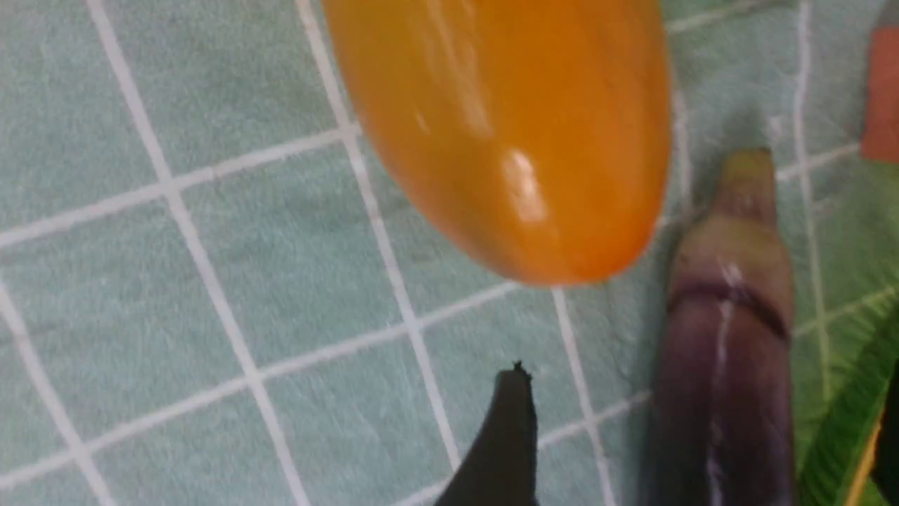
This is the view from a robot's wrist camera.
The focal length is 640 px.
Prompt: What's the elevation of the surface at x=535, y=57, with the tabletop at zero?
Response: 57 mm

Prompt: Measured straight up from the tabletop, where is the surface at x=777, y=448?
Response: 36 mm

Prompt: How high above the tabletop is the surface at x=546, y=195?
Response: 55 mm

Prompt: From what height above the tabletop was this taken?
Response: 153 mm

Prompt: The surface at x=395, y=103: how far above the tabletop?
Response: 45 mm

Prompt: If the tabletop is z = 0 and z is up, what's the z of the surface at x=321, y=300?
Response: 0 mm

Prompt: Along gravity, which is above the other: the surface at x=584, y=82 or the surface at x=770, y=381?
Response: the surface at x=584, y=82

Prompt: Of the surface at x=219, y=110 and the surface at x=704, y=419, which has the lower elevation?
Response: the surface at x=219, y=110

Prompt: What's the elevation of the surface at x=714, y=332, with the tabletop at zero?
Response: 25 mm

